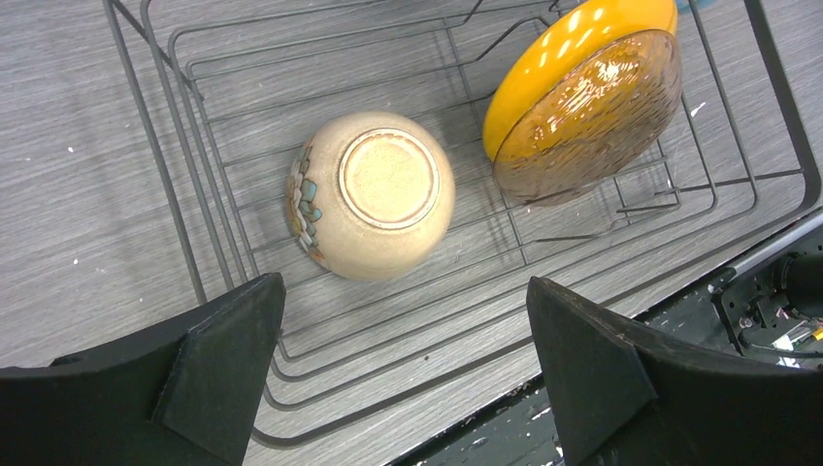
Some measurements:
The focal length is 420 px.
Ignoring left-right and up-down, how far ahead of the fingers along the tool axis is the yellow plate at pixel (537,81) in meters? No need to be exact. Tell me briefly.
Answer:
0.15 m from the fingertips.
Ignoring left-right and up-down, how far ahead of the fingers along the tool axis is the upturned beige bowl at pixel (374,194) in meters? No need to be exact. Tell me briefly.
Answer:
0.09 m from the fingertips.
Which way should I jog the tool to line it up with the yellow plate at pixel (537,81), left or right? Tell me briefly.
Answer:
right
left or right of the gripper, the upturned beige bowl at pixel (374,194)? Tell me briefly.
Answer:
My answer: left.
